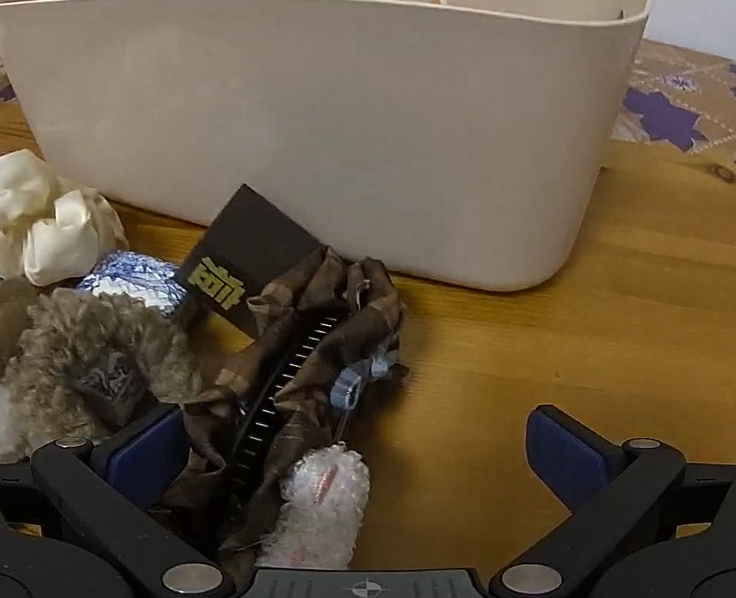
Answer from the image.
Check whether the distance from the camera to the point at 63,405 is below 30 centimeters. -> yep
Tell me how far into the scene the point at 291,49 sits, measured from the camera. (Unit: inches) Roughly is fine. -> 6 inches
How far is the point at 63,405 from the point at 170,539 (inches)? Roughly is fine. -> 4 inches
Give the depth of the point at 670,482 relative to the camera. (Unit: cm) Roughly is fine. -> 8 centimeters
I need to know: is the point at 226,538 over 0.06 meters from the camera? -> yep
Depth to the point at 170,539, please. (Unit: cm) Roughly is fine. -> 7 centimeters
